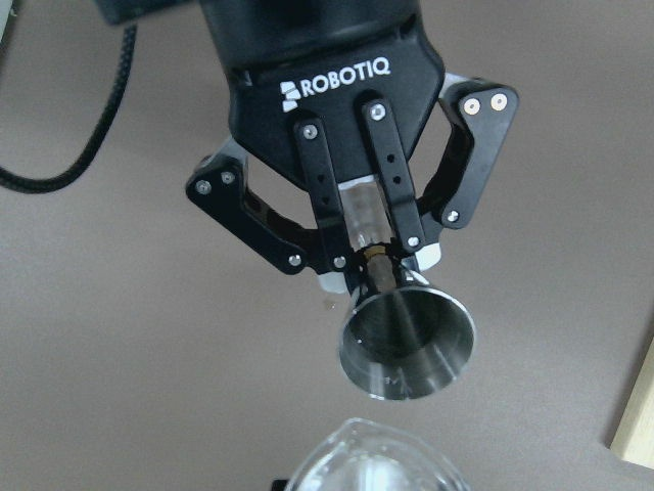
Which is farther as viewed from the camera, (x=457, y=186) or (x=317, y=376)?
(x=317, y=376)

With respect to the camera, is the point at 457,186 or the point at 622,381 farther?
the point at 622,381

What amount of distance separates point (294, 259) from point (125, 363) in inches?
10.02

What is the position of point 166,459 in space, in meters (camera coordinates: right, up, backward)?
(-0.133, -0.177, -0.388)

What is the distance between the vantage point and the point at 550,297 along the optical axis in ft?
1.317

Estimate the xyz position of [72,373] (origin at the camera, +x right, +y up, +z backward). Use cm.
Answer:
(-20.3, -10.3, -37.4)

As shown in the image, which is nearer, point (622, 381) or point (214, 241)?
point (214, 241)

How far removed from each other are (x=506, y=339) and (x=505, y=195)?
121 millimetres

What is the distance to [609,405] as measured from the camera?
0.416 metres

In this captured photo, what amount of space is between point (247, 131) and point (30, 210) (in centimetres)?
27.6

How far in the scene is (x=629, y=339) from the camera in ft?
1.350

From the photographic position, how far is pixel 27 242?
1.184ft

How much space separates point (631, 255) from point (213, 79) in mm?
375

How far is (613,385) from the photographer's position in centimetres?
41.5

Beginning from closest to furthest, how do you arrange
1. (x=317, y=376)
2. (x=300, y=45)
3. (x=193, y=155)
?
(x=300, y=45) < (x=193, y=155) < (x=317, y=376)

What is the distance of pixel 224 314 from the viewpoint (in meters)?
0.380

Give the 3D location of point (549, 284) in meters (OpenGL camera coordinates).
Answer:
(0.187, -0.035, -0.400)

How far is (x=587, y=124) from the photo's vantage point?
1.275 feet

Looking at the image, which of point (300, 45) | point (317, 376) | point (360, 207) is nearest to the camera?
point (300, 45)

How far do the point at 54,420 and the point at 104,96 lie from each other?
0.258 meters

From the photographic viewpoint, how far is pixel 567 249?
39.8 centimetres

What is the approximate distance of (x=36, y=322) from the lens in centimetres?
36.7

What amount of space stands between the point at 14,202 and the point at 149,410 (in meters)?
0.193
